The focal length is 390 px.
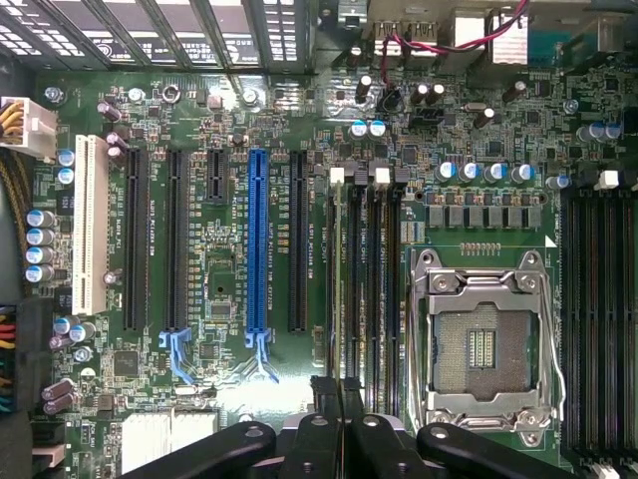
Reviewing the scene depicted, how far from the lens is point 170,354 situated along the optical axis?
0.188 m

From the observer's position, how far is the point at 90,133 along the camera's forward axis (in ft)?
0.659

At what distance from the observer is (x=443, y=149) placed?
208 mm

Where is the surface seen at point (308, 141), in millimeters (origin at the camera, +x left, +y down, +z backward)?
(5, -54, -205)

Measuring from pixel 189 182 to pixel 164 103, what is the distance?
0.044 m

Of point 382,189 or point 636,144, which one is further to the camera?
point 636,144

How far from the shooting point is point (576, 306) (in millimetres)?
207

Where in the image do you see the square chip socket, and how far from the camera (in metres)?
[483, 344], 0.204 metres

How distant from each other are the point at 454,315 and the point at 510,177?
0.080m

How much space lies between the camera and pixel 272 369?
202mm

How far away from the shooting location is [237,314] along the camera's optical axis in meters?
0.202

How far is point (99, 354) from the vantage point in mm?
199

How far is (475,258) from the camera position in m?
0.207

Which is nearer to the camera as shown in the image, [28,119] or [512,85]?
[28,119]

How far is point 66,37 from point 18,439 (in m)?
0.177

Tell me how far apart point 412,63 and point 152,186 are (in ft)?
0.486

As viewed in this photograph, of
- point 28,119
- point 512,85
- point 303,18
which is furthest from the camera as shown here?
point 512,85

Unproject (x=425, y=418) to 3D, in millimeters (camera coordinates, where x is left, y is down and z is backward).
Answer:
(-55, 90, -201)
